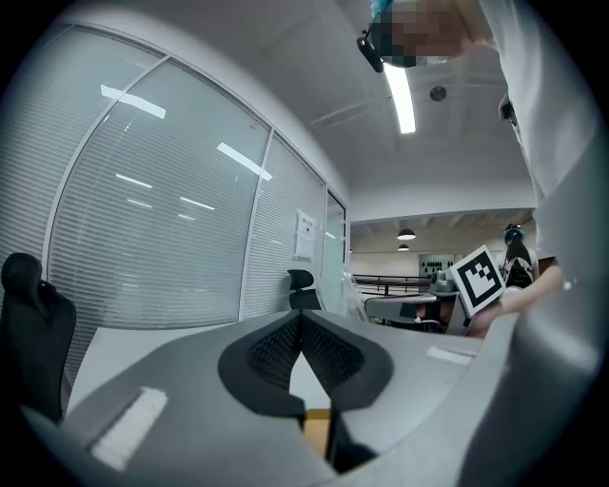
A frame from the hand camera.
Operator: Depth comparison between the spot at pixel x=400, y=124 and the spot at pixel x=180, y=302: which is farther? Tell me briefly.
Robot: That would be the spot at pixel x=400, y=124.
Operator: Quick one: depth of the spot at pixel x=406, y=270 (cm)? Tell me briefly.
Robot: 431.9 cm, roughly.
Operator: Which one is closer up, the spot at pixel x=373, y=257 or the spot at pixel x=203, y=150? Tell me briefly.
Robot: The spot at pixel x=203, y=150 is nearer the lens.
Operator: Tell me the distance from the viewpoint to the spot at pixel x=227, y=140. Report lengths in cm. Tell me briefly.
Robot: Somewhere near 79.0 cm.
